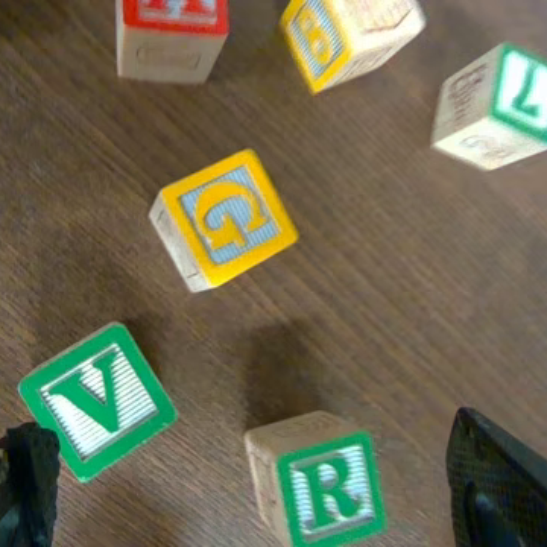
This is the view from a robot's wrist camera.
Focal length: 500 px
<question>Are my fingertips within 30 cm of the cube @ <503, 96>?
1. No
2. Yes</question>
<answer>2</answer>
